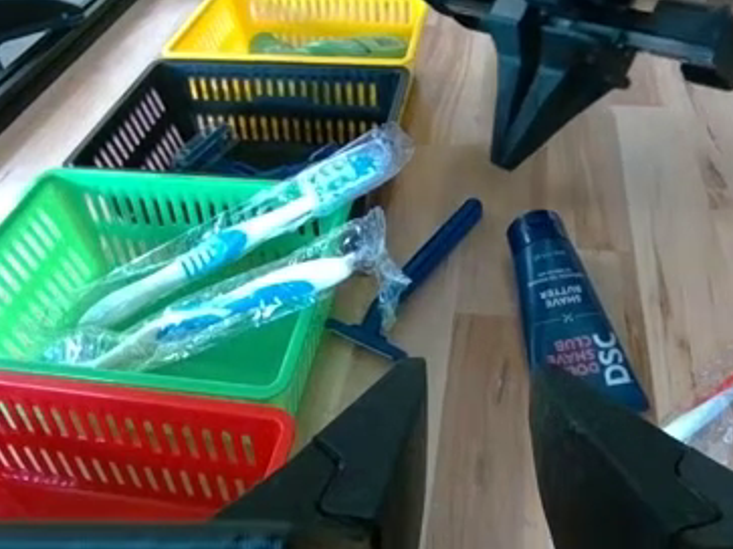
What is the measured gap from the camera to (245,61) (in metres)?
0.385

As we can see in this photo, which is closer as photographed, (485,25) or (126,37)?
(485,25)

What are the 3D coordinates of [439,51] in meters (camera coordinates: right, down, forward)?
(0.056, -0.169, 0.497)

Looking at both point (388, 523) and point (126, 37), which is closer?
point (388, 523)

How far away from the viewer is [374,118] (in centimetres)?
38.6

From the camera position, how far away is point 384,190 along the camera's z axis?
0.379 metres

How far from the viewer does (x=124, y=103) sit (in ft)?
1.208

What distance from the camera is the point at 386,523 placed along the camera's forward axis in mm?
61

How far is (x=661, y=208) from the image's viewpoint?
0.345m

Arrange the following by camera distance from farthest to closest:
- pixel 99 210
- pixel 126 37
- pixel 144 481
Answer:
1. pixel 126 37
2. pixel 99 210
3. pixel 144 481

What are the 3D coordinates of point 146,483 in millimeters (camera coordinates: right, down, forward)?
(-80, 76, 243)

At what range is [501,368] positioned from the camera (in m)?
0.280

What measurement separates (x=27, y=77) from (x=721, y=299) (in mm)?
482

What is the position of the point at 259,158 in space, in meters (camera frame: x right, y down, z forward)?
(-0.064, -0.070, 0.403)

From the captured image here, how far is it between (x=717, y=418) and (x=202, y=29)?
387 mm

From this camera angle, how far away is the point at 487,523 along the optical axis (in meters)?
0.231

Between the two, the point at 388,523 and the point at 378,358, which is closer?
the point at 388,523

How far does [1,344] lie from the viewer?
11.31 inches

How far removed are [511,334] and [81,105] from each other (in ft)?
1.174

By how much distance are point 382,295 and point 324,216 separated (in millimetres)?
47

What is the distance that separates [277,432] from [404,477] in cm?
13.6

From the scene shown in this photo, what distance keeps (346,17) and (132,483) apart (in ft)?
1.149

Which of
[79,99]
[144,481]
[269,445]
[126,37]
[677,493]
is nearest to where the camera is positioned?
[677,493]
